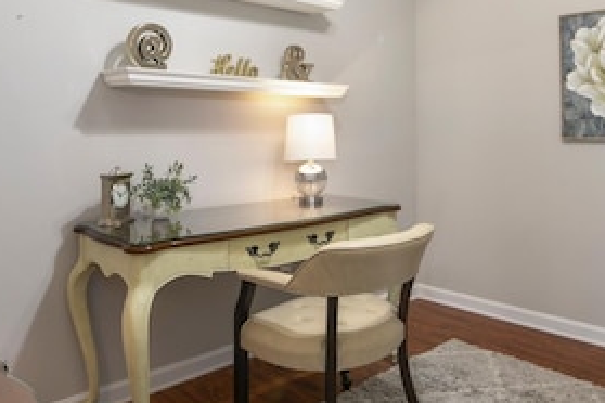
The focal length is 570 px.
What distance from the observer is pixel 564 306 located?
122 inches

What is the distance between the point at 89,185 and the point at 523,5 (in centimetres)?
246

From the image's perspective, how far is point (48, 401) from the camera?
2429mm

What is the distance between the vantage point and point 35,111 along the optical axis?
87.9 inches

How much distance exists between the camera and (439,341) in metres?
3.10

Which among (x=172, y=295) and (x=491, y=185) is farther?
(x=491, y=185)

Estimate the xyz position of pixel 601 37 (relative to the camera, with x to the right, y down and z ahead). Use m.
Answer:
(1.55, -0.85, 2.73)

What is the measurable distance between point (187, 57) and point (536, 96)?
191 cm

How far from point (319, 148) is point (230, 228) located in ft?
2.65

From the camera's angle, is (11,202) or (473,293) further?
(473,293)

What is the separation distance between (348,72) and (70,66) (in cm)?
159

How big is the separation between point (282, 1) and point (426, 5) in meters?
1.25

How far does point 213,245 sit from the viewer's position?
2137 mm

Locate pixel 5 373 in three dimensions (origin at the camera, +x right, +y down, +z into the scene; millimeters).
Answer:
(-633, 359, 1346)

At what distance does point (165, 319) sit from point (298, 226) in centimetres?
81

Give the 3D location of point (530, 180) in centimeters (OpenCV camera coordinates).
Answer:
(131, -13, 317)

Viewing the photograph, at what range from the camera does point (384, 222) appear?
273cm

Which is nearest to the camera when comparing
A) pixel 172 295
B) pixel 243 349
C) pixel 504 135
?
pixel 243 349

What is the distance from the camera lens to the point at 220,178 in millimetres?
2789

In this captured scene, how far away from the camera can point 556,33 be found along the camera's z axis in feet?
9.62

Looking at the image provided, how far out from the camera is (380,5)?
11.3 feet

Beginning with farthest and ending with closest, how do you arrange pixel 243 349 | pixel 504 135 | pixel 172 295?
1. pixel 504 135
2. pixel 172 295
3. pixel 243 349

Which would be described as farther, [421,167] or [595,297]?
[421,167]
